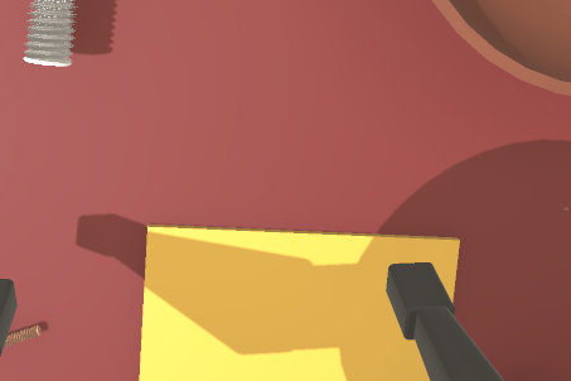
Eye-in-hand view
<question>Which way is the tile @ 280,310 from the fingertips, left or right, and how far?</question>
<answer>2.2 cm to the right.</answer>
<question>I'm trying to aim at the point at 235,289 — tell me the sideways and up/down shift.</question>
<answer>0.9 cm to the right / 2.5 cm down.</answer>
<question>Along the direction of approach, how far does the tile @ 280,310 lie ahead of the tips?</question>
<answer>Roughly 2.6 cm.</answer>
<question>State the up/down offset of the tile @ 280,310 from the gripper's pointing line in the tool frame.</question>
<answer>3.1 cm down.</answer>
